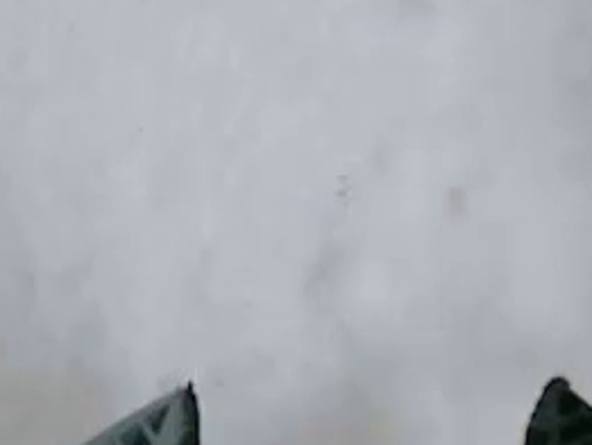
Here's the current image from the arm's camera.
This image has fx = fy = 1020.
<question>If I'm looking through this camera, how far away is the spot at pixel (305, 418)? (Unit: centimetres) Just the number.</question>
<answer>17.6</answer>
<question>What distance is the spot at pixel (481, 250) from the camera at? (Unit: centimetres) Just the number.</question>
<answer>17.9</answer>
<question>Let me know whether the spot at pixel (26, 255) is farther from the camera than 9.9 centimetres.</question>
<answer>yep</answer>
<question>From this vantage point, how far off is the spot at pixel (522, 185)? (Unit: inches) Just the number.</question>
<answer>7.1</answer>
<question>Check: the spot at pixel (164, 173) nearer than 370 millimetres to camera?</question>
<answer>yep</answer>
